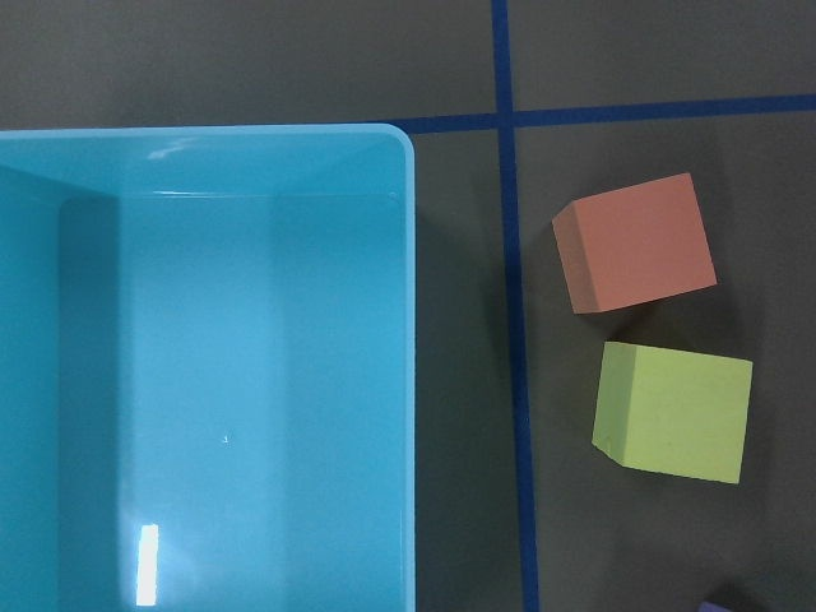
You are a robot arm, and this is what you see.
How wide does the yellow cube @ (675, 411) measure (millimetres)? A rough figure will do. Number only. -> 81
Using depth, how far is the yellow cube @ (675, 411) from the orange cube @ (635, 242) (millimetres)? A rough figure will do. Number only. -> 90
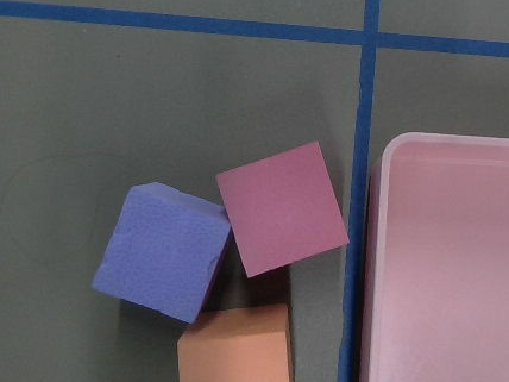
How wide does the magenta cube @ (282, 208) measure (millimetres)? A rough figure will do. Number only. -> 57
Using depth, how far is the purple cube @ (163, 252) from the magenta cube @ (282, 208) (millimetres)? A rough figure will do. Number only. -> 68
